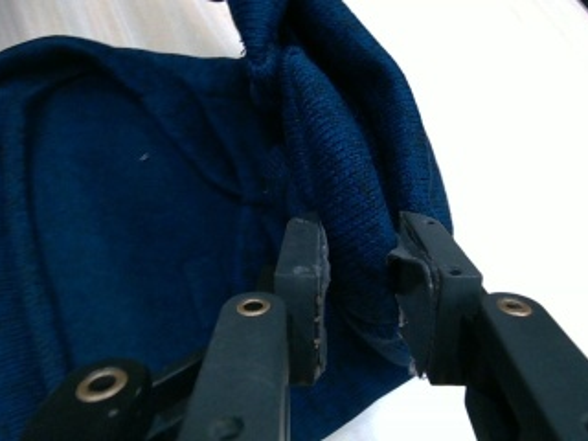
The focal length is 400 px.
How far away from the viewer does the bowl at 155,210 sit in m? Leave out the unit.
can't see any bowl
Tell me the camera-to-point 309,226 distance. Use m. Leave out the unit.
0.103
